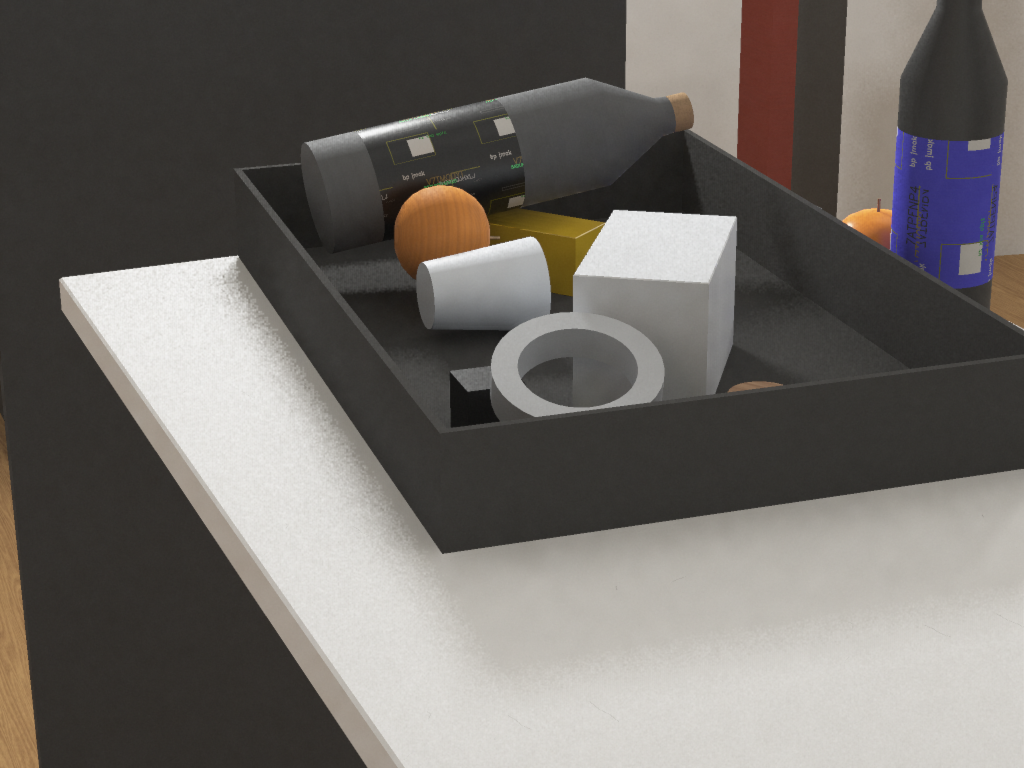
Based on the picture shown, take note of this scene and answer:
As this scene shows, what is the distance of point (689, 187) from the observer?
182.7cm

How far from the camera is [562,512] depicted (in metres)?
1.225

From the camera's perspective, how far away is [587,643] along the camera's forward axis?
110.7 cm

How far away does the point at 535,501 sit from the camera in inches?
47.91

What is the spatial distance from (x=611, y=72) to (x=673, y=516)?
3.259 feet

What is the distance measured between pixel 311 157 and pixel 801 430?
51.6cm

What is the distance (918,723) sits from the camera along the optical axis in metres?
1.028

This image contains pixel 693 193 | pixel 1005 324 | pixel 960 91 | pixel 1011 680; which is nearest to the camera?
pixel 1011 680

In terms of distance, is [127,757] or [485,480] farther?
[127,757]

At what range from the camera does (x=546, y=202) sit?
1.806 metres

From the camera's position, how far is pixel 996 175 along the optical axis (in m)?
1.512

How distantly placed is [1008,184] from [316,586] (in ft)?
11.058

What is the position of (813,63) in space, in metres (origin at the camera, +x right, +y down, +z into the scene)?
(0.501, -0.532, 3.491)

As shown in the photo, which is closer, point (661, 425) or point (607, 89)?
point (661, 425)

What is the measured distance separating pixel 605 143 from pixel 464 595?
57.5 centimetres

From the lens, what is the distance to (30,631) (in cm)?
211.5

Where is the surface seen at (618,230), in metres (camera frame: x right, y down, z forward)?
(0.074, -0.107, 1.462)

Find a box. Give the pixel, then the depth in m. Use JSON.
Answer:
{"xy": [660, 299], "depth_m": 1.363}
